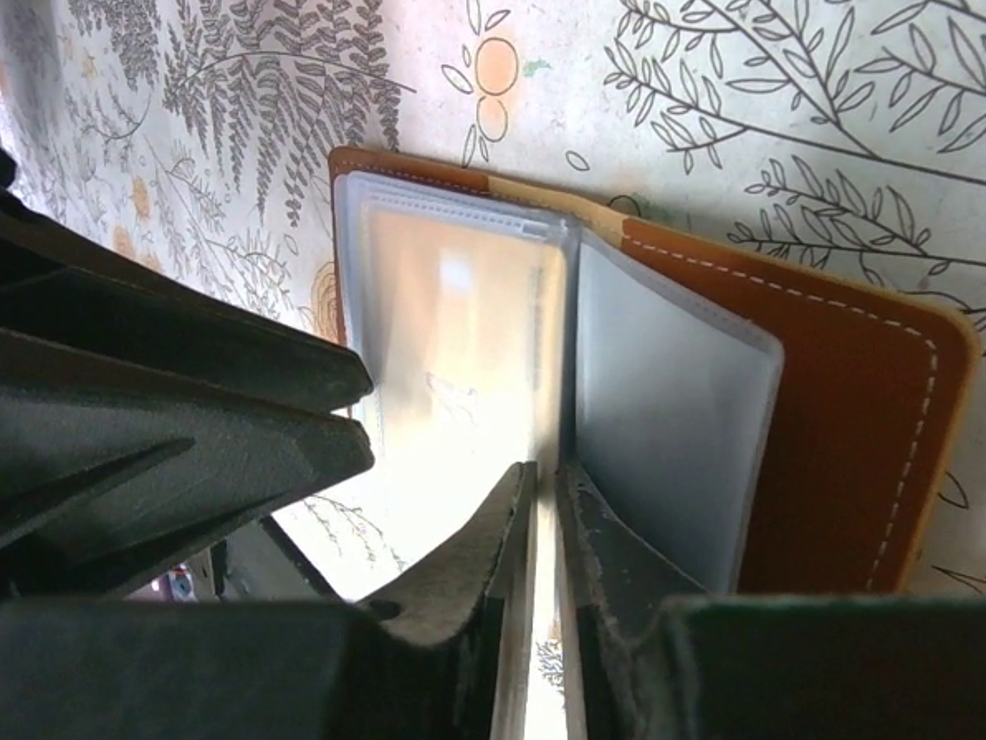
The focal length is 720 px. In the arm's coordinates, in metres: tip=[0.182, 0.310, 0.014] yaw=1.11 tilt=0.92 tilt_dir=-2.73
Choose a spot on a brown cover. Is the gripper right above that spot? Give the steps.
Brown cover: pixel (880, 350)
Where the gripper would land: (555, 474)
Offset right in the image ~ 0.061 m
Offset up in the image ~ 0.038 m
Image right, in the arm's axes = (cos(yaw), sin(yaw)) = (cos(1.11), sin(1.11)) = (0.445, 0.896)
Image up, in the arm's axes = (-sin(yaw), cos(yaw)) = (-0.896, 0.445)
Move = offset right * image right + offset up * image up = 0.061 * (0.445, 0.896) + 0.038 * (-0.896, 0.445) = (-0.007, 0.072) m
New position = tip + move = (0.182, 0.310) + (-0.007, 0.072) = (0.175, 0.382) m
Distance to move = sqrt((-0.007)**2 + 0.072**2) = 0.072 m
Lined up (within 0.02 m)? 0.072 >= 0.02, so no
